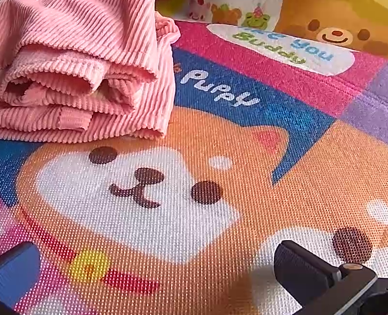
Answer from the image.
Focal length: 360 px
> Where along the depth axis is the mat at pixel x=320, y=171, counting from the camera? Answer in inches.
8.0 inches
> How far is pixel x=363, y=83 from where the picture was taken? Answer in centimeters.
28.2 centimeters
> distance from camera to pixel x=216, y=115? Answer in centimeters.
24.1 centimeters
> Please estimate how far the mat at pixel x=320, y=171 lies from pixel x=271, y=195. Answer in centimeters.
3.8 centimeters
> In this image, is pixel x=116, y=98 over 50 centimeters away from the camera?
no
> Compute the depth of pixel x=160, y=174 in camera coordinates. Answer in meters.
0.197 meters
